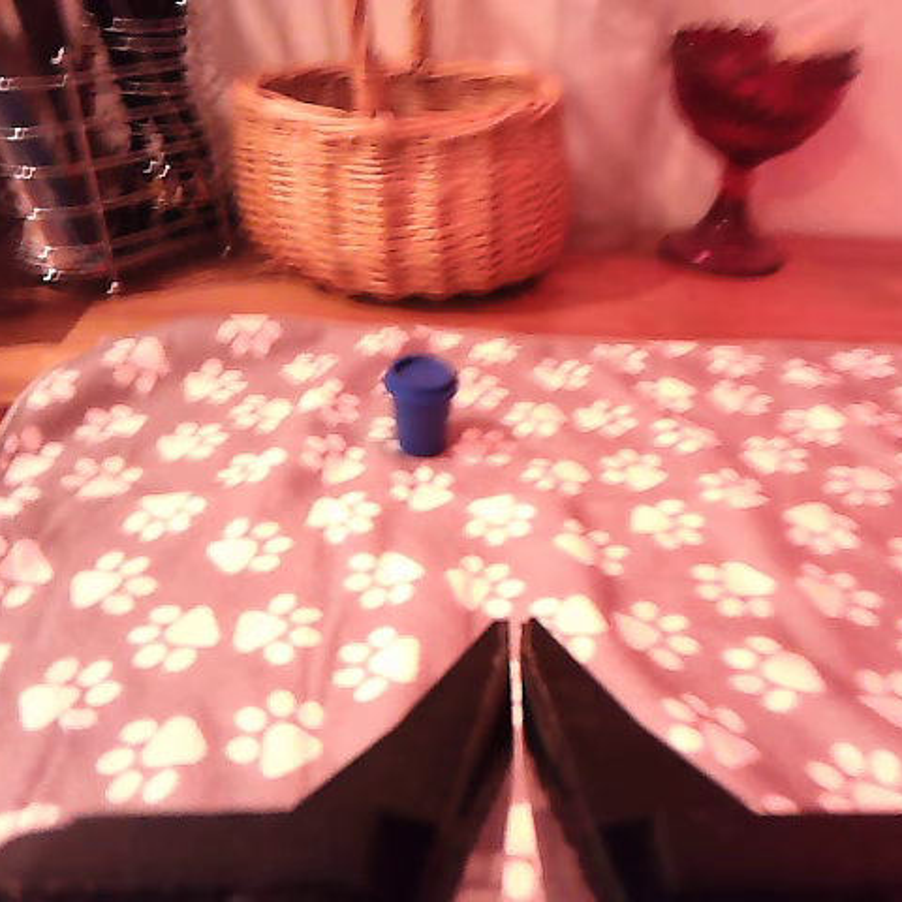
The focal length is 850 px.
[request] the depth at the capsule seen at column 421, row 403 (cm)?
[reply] The depth at the capsule seen at column 421, row 403 is 39.3 centimeters.
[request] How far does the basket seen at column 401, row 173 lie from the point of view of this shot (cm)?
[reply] The camera is separated from the basket seen at column 401, row 173 by 49.4 centimeters.
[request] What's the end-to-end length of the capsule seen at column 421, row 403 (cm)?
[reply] The overall length of the capsule seen at column 421, row 403 works out to 4.9 centimeters.
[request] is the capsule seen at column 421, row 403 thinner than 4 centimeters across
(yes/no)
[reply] yes
